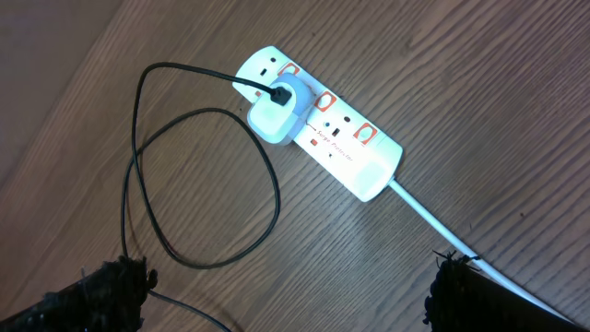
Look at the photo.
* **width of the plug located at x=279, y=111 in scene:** 0.067 m
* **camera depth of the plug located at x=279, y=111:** 0.290 m
